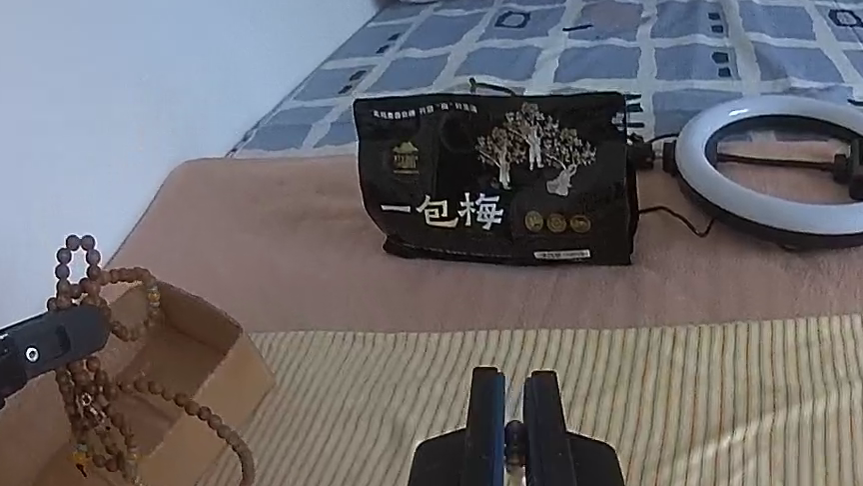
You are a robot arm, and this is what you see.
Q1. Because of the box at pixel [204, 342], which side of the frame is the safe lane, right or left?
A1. right

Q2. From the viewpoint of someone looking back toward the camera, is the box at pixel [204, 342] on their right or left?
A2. right

